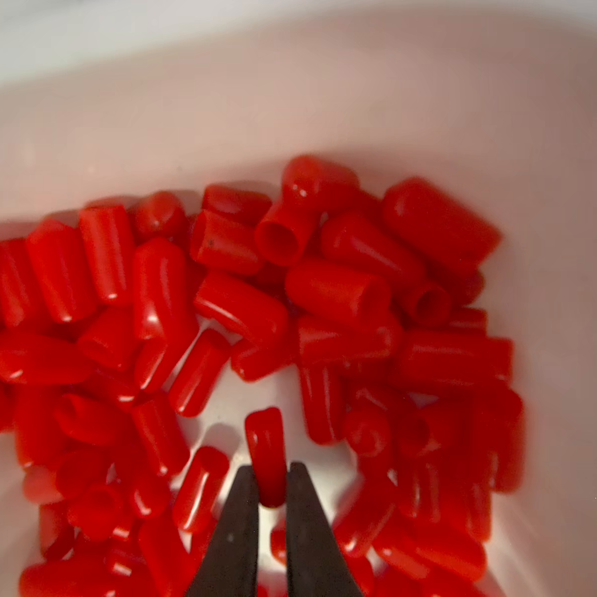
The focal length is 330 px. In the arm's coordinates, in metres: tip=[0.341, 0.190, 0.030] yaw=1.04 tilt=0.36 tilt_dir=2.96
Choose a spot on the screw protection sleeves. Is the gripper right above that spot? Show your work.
Screw protection sleeves: pixel (340, 294)
Where the gripper would land: (269, 484)
Error right in the image ≈ 0.017 m
Error up in the image ≈ 0.053 m
Image right, in the arm's axes = (cos(yaw), sin(yaw)) = (cos(1.04), sin(1.04)) = (0.506, 0.862)
Image up, in the arm's axes = (-sin(yaw), cos(yaw)) = (-0.862, 0.506)
Move = error right × image right + error up × image up = 0.017 × (0.506, 0.862) + 0.053 × (-0.862, 0.506) = (-0.037, 0.041) m
Target = tip + move = (0.341, 0.190) + (-0.037, 0.041) = (0.304, 0.231) m
Distance to move = √((-0.037)² + 0.041²) = 0.055 m
Lined up (within 0.02 m)? 0.055 ≥ 0.02, so no
